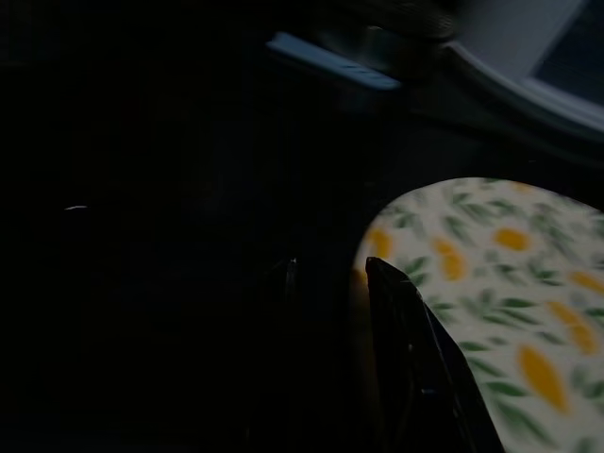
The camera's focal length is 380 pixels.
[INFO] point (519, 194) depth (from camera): 19.9cm.
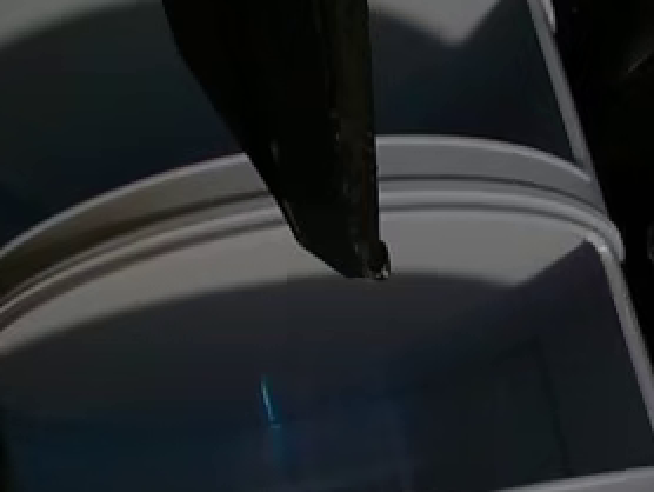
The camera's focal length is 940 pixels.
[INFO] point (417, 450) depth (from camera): 40.8cm.
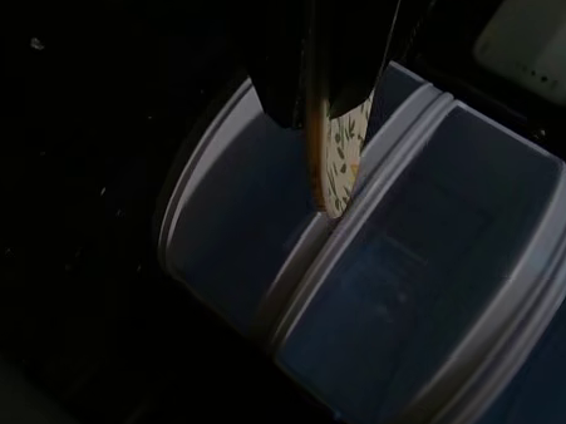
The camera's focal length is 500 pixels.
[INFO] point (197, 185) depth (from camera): 30.6cm.
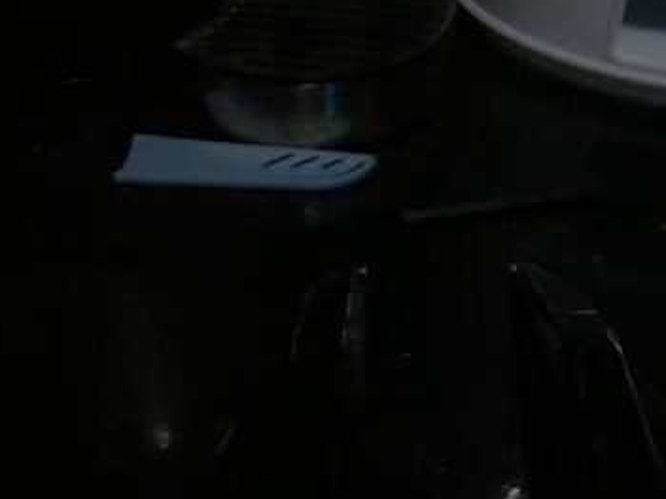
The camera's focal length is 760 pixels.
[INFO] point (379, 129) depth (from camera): 30.4cm.
